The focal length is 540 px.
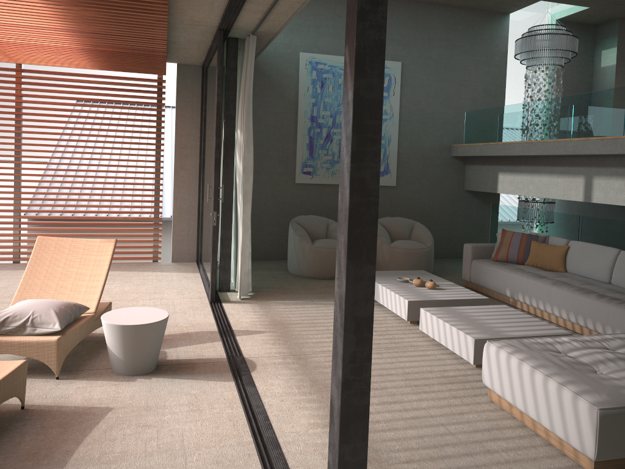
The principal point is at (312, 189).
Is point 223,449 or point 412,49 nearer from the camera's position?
point 223,449

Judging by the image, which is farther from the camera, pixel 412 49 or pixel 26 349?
pixel 412 49

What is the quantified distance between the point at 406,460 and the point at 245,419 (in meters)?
0.99

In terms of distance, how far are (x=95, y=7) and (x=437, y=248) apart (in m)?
6.71

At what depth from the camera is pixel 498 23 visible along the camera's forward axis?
9377 mm

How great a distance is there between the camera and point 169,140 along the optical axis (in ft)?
46.7

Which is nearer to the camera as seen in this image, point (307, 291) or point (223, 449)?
point (223, 449)

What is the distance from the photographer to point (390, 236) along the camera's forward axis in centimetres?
794

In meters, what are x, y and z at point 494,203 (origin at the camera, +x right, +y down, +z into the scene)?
(3.22, 0.26, 9.54)

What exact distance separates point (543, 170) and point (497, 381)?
471cm

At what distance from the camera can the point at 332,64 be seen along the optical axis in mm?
8588

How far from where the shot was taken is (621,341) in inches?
144

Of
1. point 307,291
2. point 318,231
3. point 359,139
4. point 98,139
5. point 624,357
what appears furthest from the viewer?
point 98,139

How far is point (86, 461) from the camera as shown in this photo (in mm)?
2726

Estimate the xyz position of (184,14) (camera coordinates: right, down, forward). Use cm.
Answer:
(-126, -171, 529)

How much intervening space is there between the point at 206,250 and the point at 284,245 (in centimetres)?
208

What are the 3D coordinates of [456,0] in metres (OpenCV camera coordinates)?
(2.34, -3.08, 8.80)

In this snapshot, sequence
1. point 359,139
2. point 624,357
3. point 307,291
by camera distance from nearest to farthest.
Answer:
point 359,139 → point 624,357 → point 307,291

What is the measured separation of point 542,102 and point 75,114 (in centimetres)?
1223

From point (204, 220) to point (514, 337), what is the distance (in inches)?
170

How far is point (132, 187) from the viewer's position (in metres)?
11.6

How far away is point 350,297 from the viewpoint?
2.04 metres

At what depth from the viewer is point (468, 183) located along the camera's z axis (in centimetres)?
925
